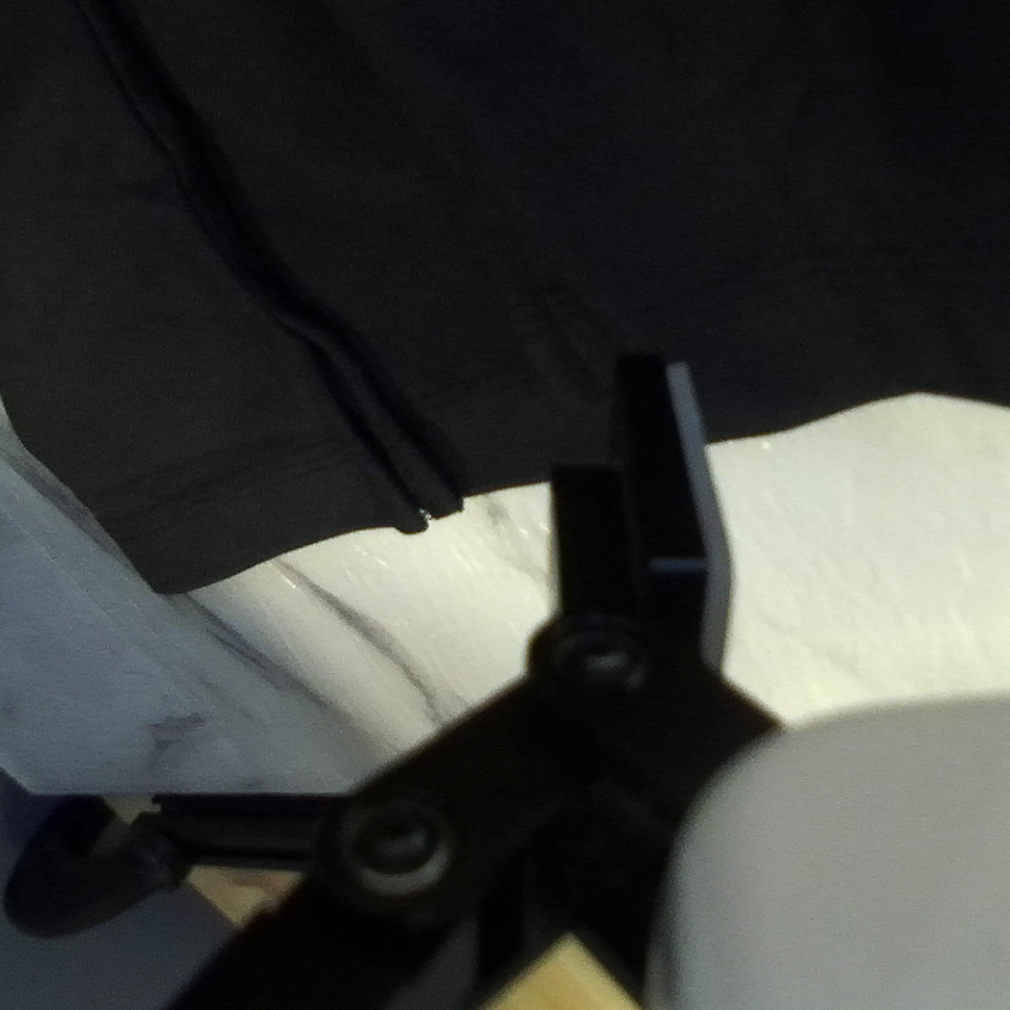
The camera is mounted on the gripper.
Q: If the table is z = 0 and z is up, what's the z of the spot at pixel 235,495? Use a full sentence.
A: Measured up from the table, the spot at pixel 235,495 is at 0.017 m.
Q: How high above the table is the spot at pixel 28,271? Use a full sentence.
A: Measured up from the table, the spot at pixel 28,271 is at 0.016 m.
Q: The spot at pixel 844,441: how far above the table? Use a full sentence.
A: Relative to the table, the height of the spot at pixel 844,441 is 0.000 m.
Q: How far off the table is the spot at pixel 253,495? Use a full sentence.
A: The spot at pixel 253,495 is 0.017 m above the table.
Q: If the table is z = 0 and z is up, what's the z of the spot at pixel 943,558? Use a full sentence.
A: The spot at pixel 943,558 is 0.000 m above the table.
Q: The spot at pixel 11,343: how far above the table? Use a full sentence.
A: Measured up from the table, the spot at pixel 11,343 is at 0.019 m.
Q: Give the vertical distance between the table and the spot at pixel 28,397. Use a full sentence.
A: The spot at pixel 28,397 is 0.022 m above the table.
